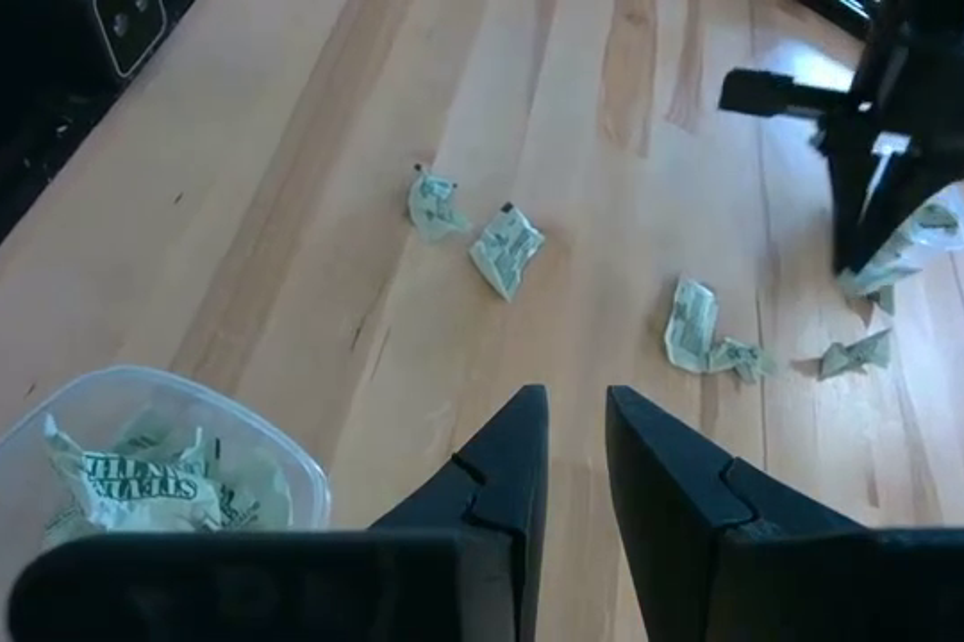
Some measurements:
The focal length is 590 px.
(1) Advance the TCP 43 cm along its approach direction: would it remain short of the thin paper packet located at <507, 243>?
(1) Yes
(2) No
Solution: (2)
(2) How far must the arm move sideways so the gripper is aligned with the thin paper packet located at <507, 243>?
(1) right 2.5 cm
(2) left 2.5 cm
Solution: (2)
